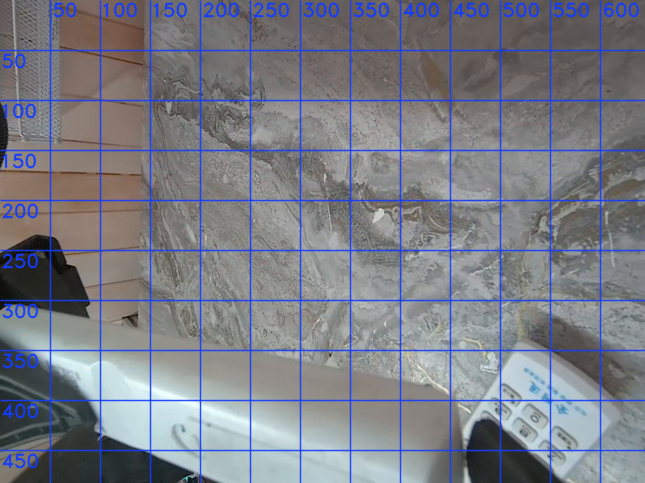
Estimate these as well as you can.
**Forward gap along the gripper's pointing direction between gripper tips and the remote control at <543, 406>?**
72 millimeters

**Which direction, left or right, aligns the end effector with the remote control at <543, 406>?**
right

